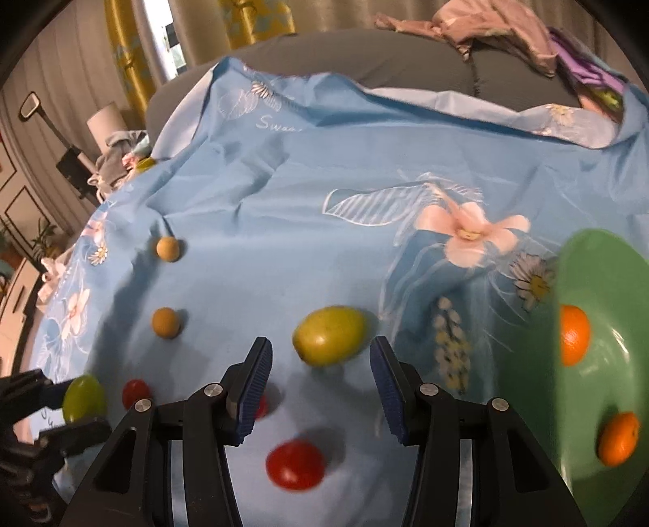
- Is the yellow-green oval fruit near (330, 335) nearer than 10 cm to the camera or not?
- No
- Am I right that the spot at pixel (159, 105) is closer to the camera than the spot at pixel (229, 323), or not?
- No
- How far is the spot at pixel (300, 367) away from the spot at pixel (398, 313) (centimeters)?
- About 7.4 cm
